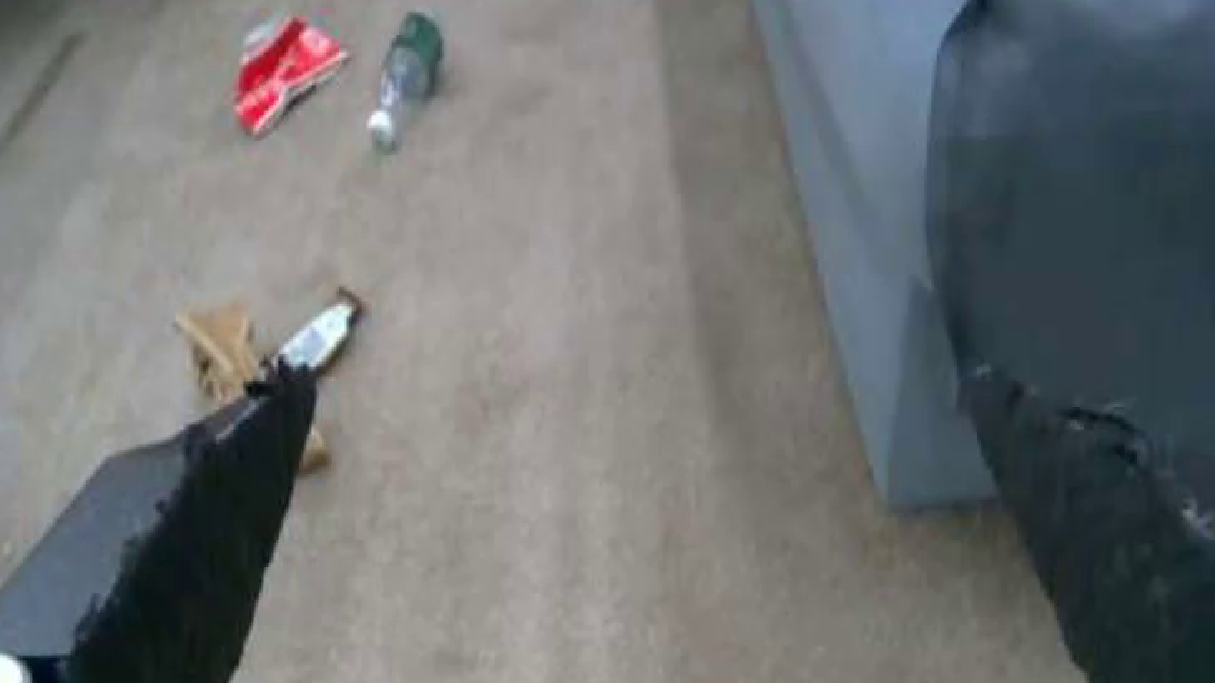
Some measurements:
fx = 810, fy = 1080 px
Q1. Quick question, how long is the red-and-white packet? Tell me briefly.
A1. Roughly 14.8 cm.

